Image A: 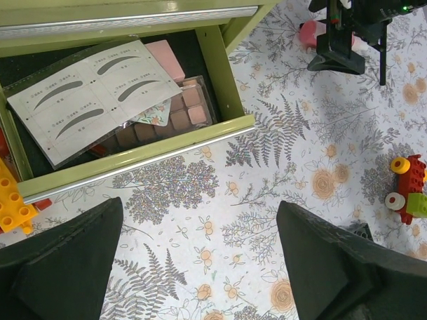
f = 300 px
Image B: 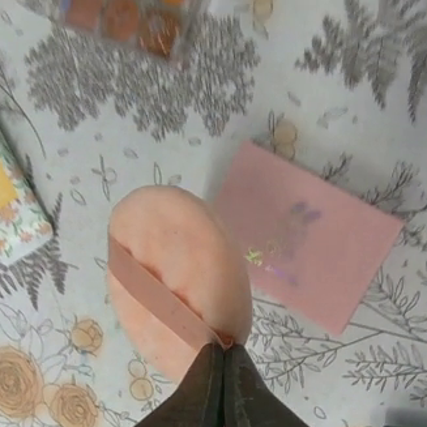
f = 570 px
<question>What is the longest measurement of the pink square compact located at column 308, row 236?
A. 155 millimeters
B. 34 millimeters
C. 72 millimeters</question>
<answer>C. 72 millimeters</answer>
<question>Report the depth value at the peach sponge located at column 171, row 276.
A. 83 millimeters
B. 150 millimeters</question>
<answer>B. 150 millimeters</answer>
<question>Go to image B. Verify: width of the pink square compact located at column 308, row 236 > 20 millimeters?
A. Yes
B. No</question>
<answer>A. Yes</answer>
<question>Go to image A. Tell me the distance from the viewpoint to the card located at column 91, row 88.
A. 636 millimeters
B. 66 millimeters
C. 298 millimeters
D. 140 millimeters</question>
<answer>C. 298 millimeters</answer>
